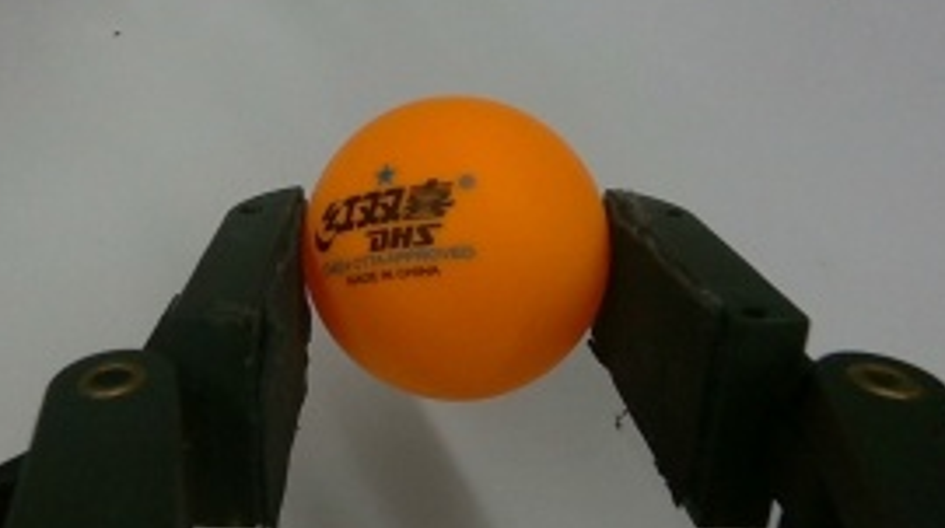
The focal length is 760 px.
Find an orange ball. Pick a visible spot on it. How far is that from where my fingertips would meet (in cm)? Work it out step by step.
Where the fingertips would meet: at (450, 250), depth ≈ 11.2 cm
Orange ball: at (456, 232), depth ≈ 6.9 cm
Forward = object depth - fingertip depth = 6.9 - 11.2 = -4.3 cm
Right of the fingertips ≈ -0.3 cm
Down from the fingertips ≈ -0.4 cm
Straight-line distance = √(forward² + right² + down²) = √((-4.3)² + (-0.3)² + (-0.4)²) = 4.3 cm
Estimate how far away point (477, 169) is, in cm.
7.1
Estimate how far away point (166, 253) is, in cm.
15.7
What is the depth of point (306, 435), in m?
0.142
